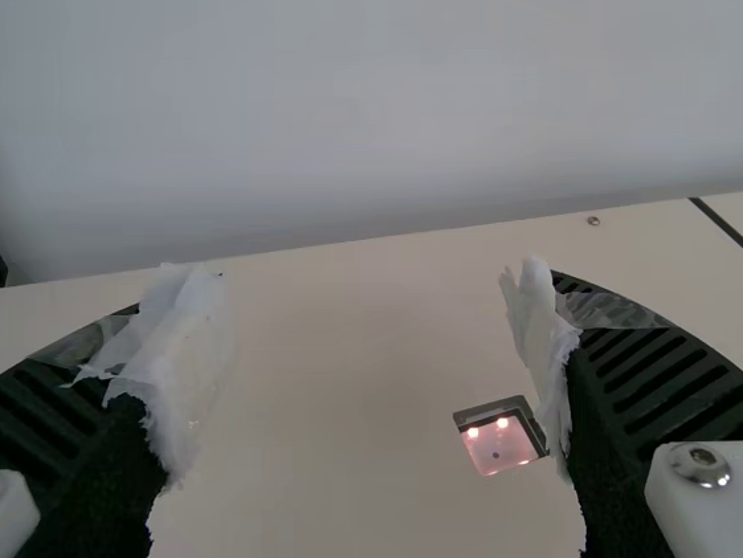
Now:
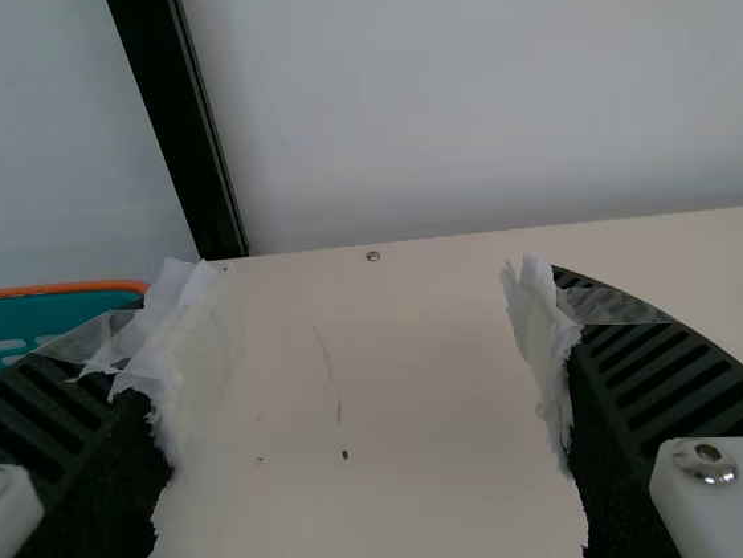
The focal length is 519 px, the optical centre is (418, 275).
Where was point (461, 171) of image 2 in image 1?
[271, 178]
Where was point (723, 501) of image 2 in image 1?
on the gripper
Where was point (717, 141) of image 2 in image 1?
[541, 147]
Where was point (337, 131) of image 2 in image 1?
[107, 133]
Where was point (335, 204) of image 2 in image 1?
[120, 217]
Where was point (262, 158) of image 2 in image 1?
[7, 164]
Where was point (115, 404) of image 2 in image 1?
on the gripper
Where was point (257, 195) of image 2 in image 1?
[9, 209]
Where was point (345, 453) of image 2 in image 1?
hidden
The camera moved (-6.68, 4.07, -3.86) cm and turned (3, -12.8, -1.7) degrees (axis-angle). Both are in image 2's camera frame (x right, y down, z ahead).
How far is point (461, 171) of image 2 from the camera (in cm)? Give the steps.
Match in image 1: (271, 178)
Lens distortion: small
Without the rotation = (271, 178) rotated by (-3, 12.8, 1.7) degrees = (394, 206)
Parallax in x = 394 - 461 = -67 px
Pixels from centre = 394 - 418 = -24 px
Depth = (focal length × move right - pixels from centre × move ahead) / parallax = (519 × (-6.68) - (-24) × (-3.86)) / (-67) = (-3466.92 - 92.64) / (-67) = -3559.56 / (-67) = 53.1 cm
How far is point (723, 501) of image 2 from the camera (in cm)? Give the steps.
Match in image 1: it moves with the camera, so can't triangulate
Depth ≈ 6.2 cm
